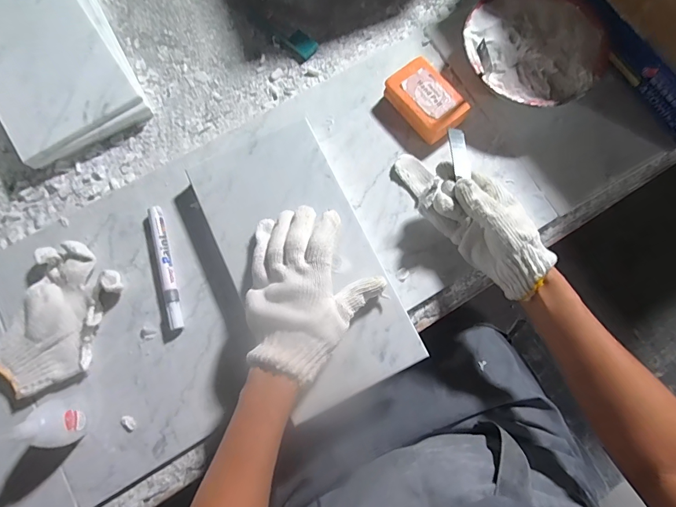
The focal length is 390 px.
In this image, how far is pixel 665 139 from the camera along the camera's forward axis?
474mm

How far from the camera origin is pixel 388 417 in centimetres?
45.0

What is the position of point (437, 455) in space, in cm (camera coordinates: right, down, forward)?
(10.0, 20.1, 38.4)

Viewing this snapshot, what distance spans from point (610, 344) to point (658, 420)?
0.068 metres

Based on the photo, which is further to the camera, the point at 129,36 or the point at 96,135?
the point at 129,36

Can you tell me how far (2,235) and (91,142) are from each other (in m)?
0.152

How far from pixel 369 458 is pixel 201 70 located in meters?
0.532

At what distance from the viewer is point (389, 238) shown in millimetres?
459

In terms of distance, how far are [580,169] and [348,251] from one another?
12.33 inches

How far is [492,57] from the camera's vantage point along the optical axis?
459 millimetres

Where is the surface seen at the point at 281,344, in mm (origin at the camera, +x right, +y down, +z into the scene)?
(-49, 81, 352)

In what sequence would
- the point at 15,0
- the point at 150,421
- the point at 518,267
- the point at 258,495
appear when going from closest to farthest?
1. the point at 258,495
2. the point at 518,267
3. the point at 150,421
4. the point at 15,0

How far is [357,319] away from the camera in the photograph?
40.8 cm

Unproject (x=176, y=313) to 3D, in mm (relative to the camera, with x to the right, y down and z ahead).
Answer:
(-178, 66, 443)

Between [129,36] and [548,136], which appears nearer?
[548,136]

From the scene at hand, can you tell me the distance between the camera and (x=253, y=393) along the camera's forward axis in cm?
33.8

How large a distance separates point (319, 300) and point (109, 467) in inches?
11.39

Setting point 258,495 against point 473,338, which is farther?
point 473,338

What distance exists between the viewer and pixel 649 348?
118.5 cm

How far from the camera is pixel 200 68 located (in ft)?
1.754

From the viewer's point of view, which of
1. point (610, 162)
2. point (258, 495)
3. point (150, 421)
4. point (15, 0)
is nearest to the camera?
point (258, 495)

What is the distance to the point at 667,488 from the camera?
0.289 m

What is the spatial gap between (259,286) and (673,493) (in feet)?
1.260
